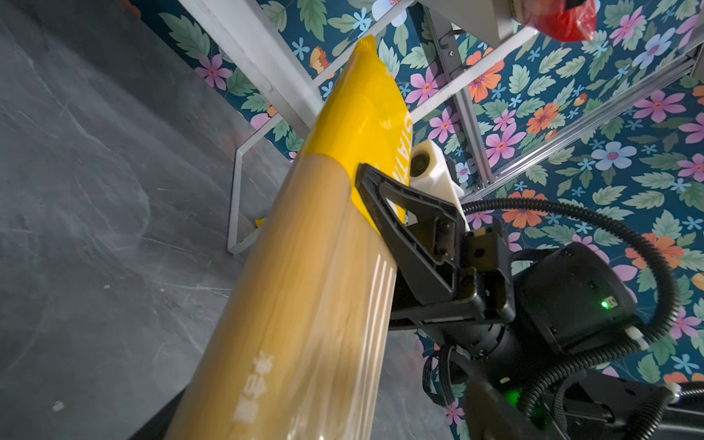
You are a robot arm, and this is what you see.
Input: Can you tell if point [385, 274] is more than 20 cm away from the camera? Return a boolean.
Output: false
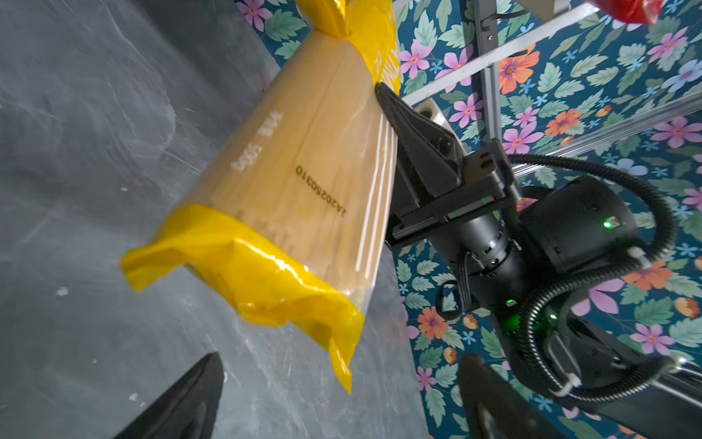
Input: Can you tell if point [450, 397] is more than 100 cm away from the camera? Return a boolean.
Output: false
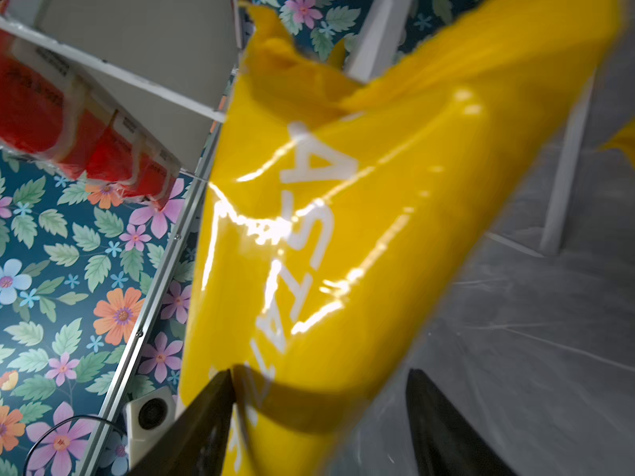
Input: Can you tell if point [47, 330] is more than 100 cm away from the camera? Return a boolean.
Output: false
